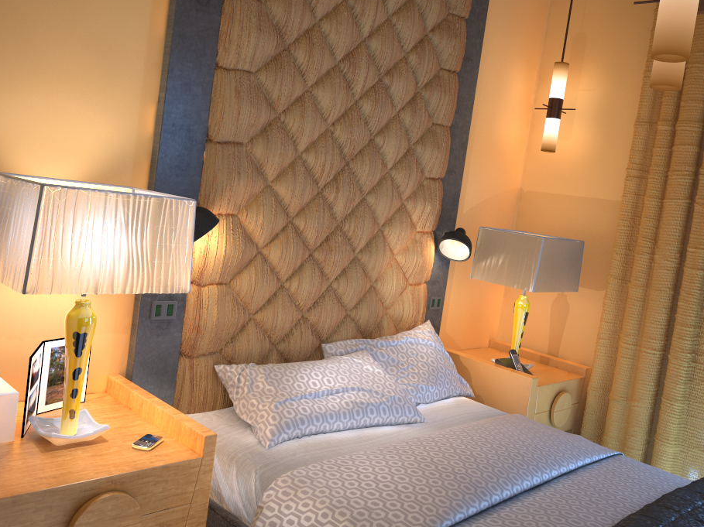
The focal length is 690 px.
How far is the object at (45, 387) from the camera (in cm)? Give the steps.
Edges: (62, 338), (22, 437)
Physical size ~ 35.9 cm
Size in pixels = sqrt((62 - 22)**2 + (437 - 338)**2) = 107 px
Distance = focal length * physical size / size in pixels = 690 * 35.9 / 107 = 231.5 cm
